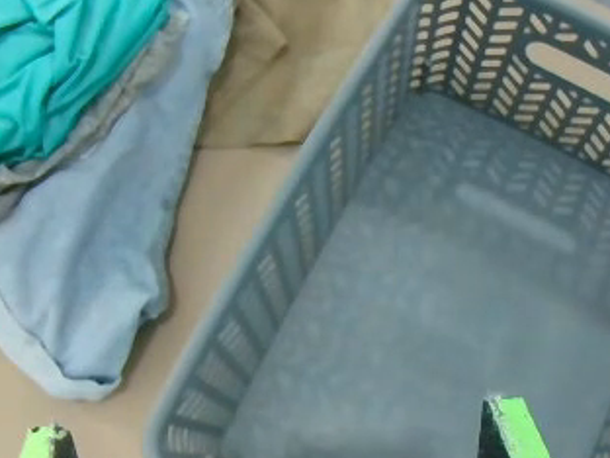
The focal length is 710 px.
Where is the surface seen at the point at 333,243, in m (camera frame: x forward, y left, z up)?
(0.426, -0.017, -0.009)

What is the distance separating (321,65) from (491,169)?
0.128 m

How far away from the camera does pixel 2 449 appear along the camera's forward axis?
1.272 feet

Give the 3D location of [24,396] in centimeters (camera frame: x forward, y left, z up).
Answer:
(40.0, 17.2, -9.8)

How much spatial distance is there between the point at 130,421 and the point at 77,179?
0.146 metres

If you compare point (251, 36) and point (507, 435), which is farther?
point (251, 36)

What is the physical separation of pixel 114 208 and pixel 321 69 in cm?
15.7

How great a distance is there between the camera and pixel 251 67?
1.472 feet

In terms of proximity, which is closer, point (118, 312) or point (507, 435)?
point (507, 435)

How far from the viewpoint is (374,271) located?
1.375 ft

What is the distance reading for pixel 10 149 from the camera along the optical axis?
0.356 metres

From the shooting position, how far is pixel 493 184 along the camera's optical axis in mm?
428

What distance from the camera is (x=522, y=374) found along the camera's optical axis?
38.3 cm

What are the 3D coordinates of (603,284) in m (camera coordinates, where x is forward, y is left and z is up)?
(0.394, -0.176, -0.033)

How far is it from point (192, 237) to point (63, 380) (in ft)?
0.387

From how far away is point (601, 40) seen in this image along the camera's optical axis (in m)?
0.330

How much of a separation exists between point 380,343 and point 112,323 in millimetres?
154

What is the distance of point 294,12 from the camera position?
0.458m

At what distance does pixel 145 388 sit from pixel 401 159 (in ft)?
0.691

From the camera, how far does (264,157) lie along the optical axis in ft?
1.471
